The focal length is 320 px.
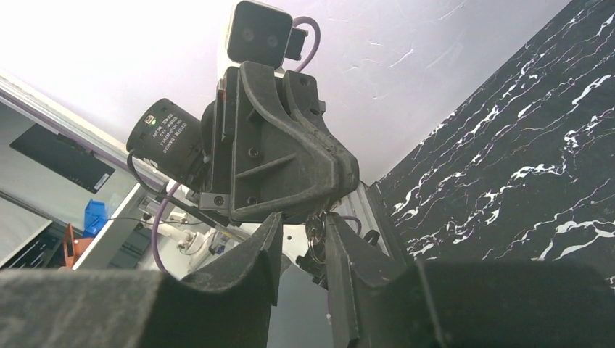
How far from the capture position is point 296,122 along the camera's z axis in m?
0.165

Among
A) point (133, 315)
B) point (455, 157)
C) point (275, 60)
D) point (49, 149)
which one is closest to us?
point (133, 315)

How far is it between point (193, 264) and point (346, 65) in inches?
44.38

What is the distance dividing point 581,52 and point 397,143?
0.356 m

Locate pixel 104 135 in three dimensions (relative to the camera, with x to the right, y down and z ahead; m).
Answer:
(-0.450, -0.091, 0.687)

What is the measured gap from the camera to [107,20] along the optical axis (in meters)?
0.585

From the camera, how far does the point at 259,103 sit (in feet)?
0.577

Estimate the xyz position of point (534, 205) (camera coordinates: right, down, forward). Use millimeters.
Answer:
(288, 36, 395)

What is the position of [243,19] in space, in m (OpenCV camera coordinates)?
(-0.044, -0.108, 0.213)

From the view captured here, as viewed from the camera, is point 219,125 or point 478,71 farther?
point 478,71

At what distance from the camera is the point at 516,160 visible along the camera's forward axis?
1.497 feet

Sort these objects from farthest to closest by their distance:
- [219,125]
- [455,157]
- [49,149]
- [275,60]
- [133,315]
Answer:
[49,149] → [455,157] → [275,60] → [219,125] → [133,315]

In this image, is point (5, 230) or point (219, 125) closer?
point (219, 125)

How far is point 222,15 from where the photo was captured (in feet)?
1.930

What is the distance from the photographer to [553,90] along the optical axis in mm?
477

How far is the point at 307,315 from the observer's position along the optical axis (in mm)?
639

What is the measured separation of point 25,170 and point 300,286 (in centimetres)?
276.8

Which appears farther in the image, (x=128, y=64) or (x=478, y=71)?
(x=478, y=71)

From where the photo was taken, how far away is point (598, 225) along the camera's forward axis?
12.93 inches

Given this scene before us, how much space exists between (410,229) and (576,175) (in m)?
0.245

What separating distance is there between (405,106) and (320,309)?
0.468 m

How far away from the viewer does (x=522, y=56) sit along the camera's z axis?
1.895ft

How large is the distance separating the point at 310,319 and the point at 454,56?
61.7 cm
